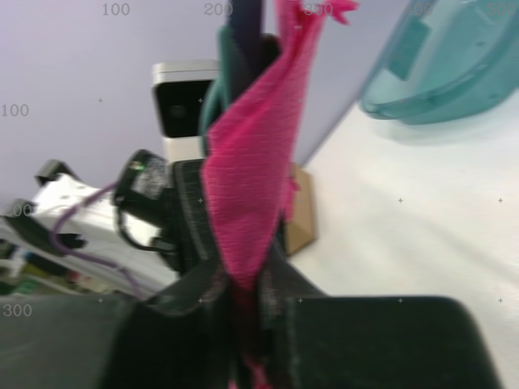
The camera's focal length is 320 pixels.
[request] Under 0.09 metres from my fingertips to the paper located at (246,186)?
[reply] yes
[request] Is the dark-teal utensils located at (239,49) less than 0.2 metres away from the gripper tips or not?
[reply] yes
